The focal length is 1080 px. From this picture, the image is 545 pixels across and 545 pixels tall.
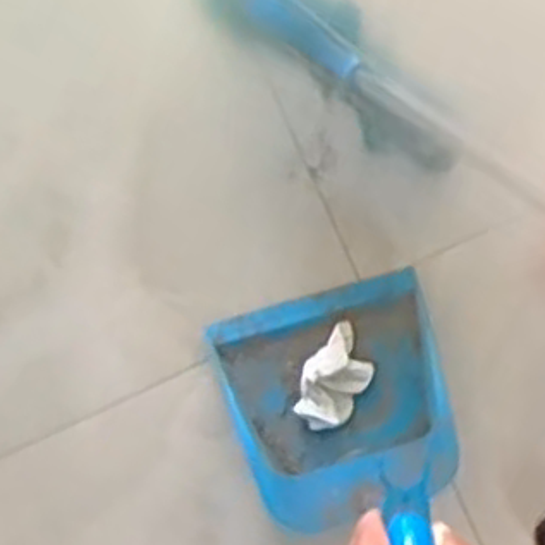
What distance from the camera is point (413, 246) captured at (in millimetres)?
1226

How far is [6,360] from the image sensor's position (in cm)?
120.9

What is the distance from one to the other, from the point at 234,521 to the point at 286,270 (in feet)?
0.945

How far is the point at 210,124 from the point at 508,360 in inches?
16.79

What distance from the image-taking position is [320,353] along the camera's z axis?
3.813 ft

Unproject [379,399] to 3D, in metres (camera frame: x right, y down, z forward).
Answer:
(0.116, 0.138, 1.158)

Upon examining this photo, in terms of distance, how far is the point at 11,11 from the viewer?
3.973ft

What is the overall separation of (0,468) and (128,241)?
288mm

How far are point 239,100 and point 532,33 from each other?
342 mm

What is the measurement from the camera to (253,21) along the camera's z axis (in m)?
1.088

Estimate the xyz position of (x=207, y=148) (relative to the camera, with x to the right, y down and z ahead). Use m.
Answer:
(-0.072, -0.136, 1.225)

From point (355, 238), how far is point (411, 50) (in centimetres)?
21.7

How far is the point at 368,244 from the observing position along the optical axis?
1.224 m

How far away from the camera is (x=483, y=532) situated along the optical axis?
1171mm

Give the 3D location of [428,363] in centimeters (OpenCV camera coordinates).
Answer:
(17.1, 9.9, 116.5)

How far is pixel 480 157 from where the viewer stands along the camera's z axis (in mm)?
1227

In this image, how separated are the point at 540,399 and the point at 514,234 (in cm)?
19.0

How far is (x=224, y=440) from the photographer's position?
1199mm
